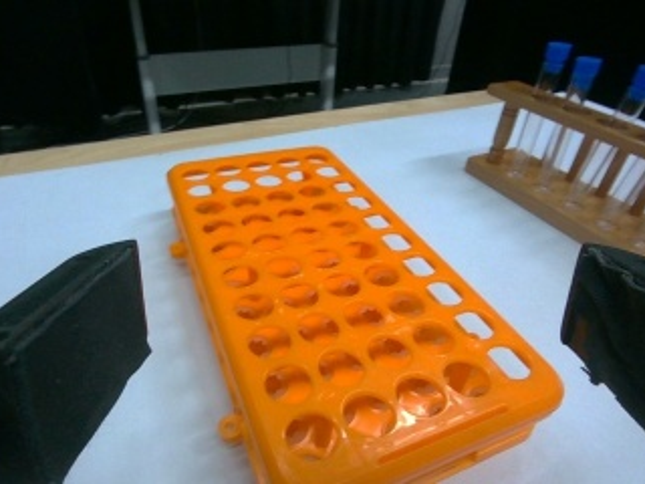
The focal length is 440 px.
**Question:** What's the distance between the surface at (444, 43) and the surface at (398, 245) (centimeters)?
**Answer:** 280 cm

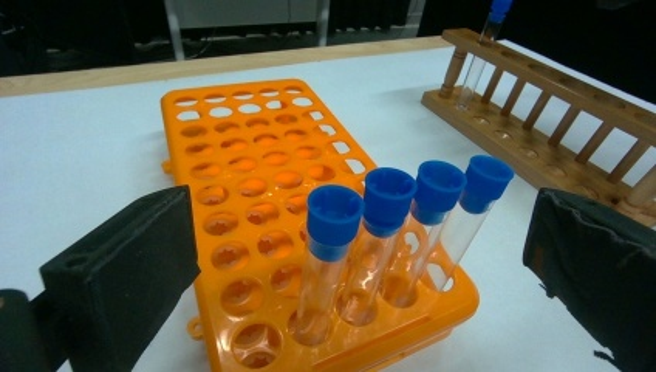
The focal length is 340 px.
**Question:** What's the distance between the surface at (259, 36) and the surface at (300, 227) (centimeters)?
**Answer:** 225 cm

